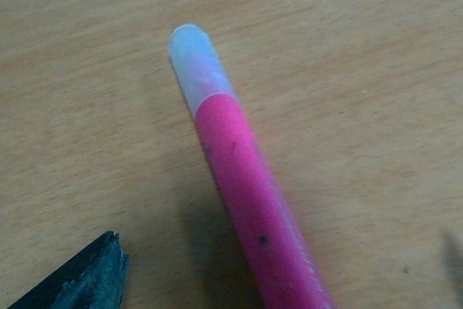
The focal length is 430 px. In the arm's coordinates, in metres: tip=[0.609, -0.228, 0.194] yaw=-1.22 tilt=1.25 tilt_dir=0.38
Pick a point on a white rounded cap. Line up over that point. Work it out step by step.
White rounded cap: at (197, 66)
Going straight down, the gripper lands at: (294, 241)
Error right in the image ~ -0.027 m
Error up in the image ~ 0.058 m
Image right, in the arm's axes = (cos(yaw), sin(yaw)) = (cos(-1.22), sin(-1.22)) = (0.344, -0.939)
Image up, in the arm's axes = (-sin(yaw), cos(yaw)) = (0.939, 0.344)
Move = error right * image right + error up * image up = -0.027 * (0.344, -0.939) + 0.058 * (0.939, 0.344) = (0.045, 0.045) m
Target = tip + move = (0.609, -0.228) + (0.045, 0.045) = (0.654, -0.183) m
Length of the move = sqrt(0.045**2 + 0.045**2) = 0.064 m
Lined up before the move (within 0.02 m)? 0.064 >= 0.02, so no
